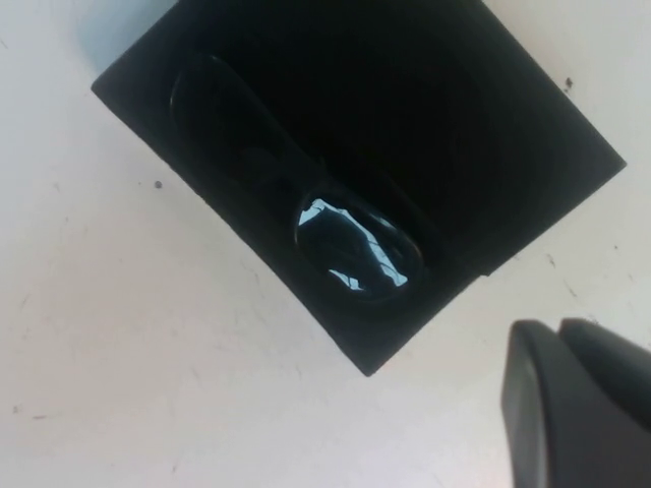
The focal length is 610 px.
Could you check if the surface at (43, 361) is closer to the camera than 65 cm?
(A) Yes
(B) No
(A)
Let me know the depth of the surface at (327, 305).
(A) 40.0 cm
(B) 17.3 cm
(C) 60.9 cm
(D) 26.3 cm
(D)
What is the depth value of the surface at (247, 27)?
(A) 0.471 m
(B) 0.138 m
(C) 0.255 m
(C)
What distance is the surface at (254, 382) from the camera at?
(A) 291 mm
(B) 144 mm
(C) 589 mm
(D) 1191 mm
(A)
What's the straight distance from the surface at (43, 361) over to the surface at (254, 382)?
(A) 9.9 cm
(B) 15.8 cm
(A)
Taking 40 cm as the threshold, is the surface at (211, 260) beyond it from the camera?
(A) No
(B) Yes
(A)
